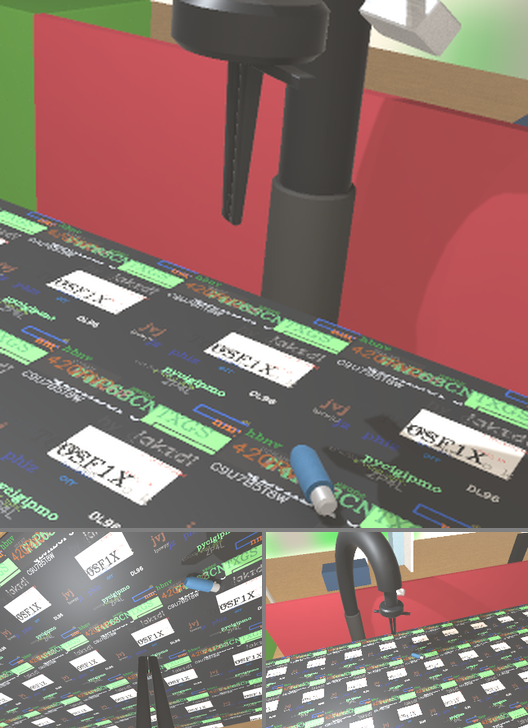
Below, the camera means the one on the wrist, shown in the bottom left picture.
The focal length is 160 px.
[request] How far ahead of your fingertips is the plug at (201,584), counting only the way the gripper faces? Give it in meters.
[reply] Around 0.121 meters.
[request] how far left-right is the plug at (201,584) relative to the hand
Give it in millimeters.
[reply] Right by 85 millimeters.
